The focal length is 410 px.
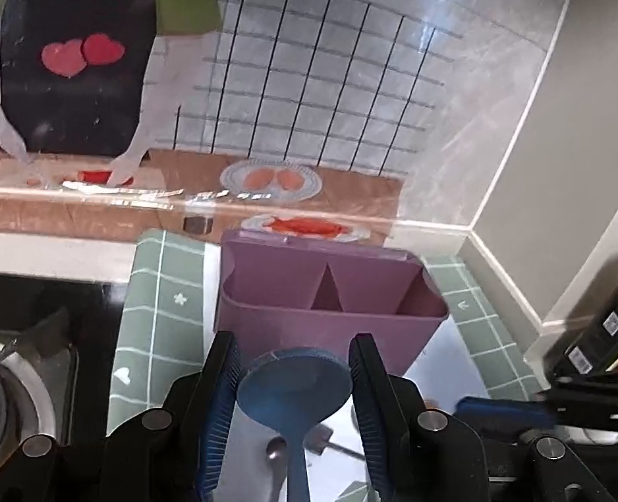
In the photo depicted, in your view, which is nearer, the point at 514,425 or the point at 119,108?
the point at 514,425

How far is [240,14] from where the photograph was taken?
12.93 inches

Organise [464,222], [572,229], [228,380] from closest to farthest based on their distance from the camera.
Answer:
1. [228,380]
2. [572,229]
3. [464,222]

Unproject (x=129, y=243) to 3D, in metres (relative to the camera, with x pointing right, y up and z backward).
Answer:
(-0.209, 0.008, -0.440)

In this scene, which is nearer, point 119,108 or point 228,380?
point 228,380

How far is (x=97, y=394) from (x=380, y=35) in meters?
0.429

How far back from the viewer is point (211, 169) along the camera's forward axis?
1.398 feet

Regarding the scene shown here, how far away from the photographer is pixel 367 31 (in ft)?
1.201

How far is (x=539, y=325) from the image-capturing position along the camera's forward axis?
441 mm

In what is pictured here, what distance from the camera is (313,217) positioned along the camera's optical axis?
494 mm

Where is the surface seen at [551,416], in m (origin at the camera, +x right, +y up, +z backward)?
(0.122, -0.084, -0.165)

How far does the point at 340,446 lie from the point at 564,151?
418mm

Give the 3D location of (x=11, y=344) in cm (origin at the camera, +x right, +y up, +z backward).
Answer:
(-21.9, -7.2, -23.6)

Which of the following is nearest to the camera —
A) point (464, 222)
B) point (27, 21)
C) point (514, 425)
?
point (514, 425)

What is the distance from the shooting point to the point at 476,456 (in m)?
0.065

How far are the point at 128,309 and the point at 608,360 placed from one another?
52.3 centimetres

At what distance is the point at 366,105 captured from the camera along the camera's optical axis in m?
0.421

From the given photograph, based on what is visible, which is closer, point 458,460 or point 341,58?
point 458,460

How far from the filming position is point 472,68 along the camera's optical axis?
1.368 ft

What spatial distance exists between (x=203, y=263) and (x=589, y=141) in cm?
47.2

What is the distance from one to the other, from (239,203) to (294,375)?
367 millimetres

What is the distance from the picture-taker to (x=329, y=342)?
311 mm

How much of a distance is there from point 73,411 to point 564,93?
618 mm
